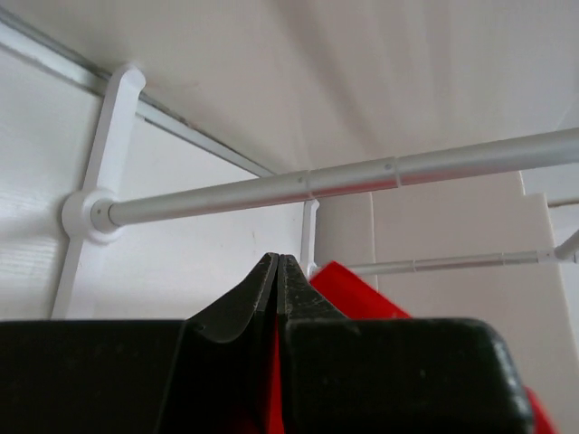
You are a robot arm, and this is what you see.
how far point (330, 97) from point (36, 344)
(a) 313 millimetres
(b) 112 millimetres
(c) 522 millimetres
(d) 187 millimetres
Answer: c
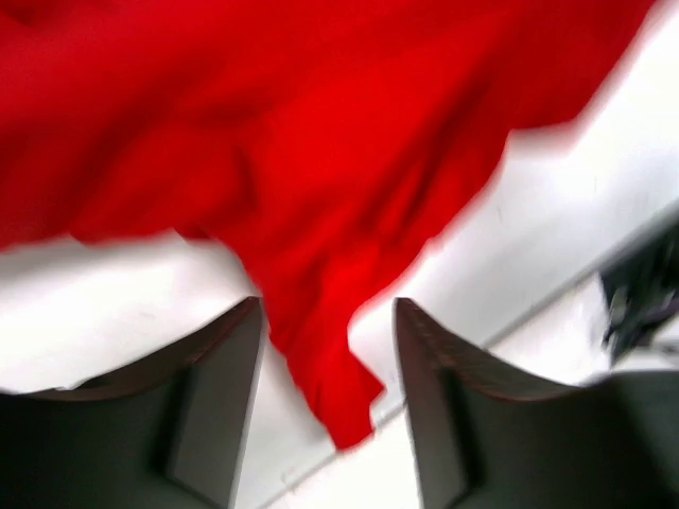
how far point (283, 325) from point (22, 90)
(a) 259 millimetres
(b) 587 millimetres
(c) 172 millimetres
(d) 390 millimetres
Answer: c
